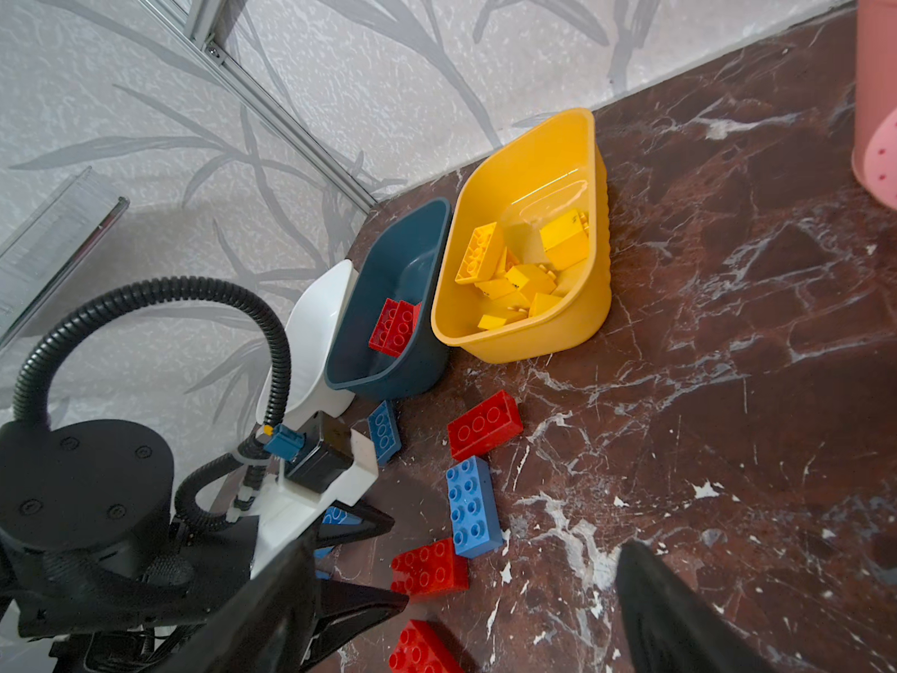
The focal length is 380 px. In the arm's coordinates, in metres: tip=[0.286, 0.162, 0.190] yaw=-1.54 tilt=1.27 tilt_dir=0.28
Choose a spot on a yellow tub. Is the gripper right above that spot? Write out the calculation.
Yellow tub: pixel (542, 176)
Spot straight below the gripper: (667, 626)
Gap right in the picture ≈ 0.008 m (measured in the arm's xy plane; from this camera angle, the point appears left of the landing spot)
Gap up in the picture ≈ 0.403 m
Picture right, in the arm's axes = (cos(yaw), sin(yaw)) = (cos(-1.54), sin(-1.54)) = (0.031, -1.000)
Picture up, in the arm's axes = (-sin(yaw), cos(yaw)) = (1.000, 0.031)
Move = gap right × picture right + gap up × picture up = 0.008 × (0.031, -1.000) + 0.403 × (1.000, 0.031) = (0.403, 0.004) m
Goal = tip + move = (0.286, 0.162) + (0.403, 0.004) = (0.689, 0.166) m
Length of the move = √(0.403² + 0.004²) = 0.403 m
Lined up (within 0.02 m)? 0.403 ≥ 0.02, so no
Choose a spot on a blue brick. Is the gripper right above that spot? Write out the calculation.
Blue brick: pixel (475, 521)
Spot straight below the gripper: (667, 626)
Gap right in the picture ≈ -0.112 m
Gap up in the picture ≈ 0.067 m
Picture right, in the arm's axes = (cos(yaw), sin(yaw)) = (cos(-1.54), sin(-1.54)) = (0.031, -1.000)
Picture up, in the arm's axes = (-sin(yaw), cos(yaw)) = (1.000, 0.031)
Move = gap right × picture right + gap up × picture up = -0.112 × (0.031, -1.000) + 0.067 × (1.000, 0.031) = (0.064, 0.114) m
Goal = tip + move = (0.286, 0.162) + (0.064, 0.114) = (0.350, 0.276) m
Length of the move = √(0.064² + 0.114²) = 0.131 m
Lined up (within 0.02 m)? 0.131 ≥ 0.02, so no
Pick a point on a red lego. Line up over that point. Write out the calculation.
Red lego: pixel (490, 425)
Spot straight below the gripper: (667, 626)
Gap right in the picture ≈ -0.093 m
Gap up in the picture ≈ 0.137 m
Picture right, in the arm's axes = (cos(yaw), sin(yaw)) = (cos(-1.54), sin(-1.54)) = (0.031, -1.000)
Picture up, in the arm's axes = (-sin(yaw), cos(yaw)) = (1.000, 0.031)
Move = gap right × picture right + gap up × picture up = -0.093 × (0.031, -1.000) + 0.137 × (1.000, 0.031) = (0.134, 0.097) m
Goal = tip + move = (0.286, 0.162) + (0.134, 0.097) = (0.420, 0.259) m
Length of the move = √(0.134² + 0.097²) = 0.165 m
Lined up before moving (within 0.02 m)? 0.165 ≥ 0.02, so no
